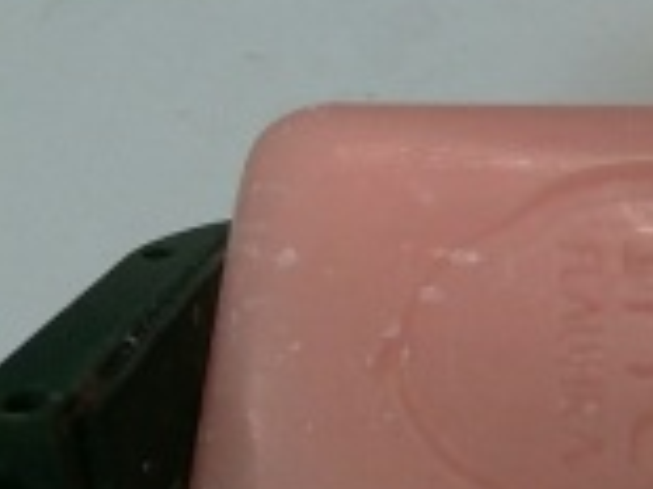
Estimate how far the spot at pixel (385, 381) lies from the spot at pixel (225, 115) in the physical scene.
6.5 in.

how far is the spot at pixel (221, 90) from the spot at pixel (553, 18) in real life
3.3 in.

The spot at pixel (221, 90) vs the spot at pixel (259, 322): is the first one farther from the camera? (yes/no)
Yes.

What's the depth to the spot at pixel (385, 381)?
3.0 in.

